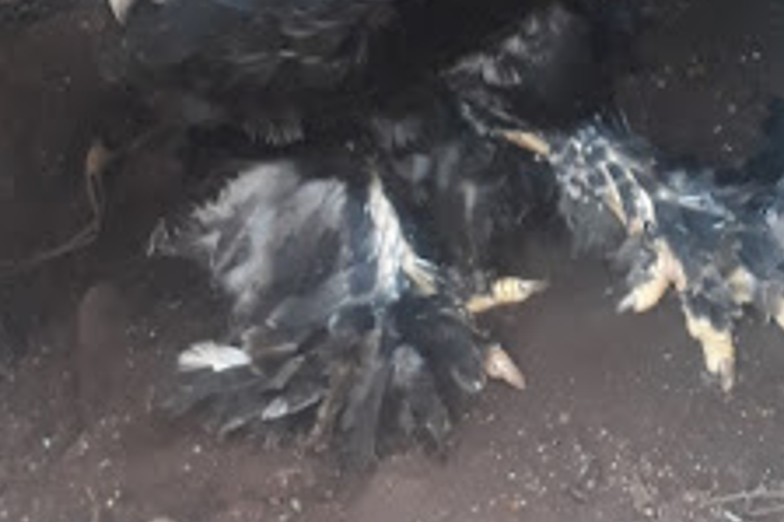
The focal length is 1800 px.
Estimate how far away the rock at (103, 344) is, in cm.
94.9
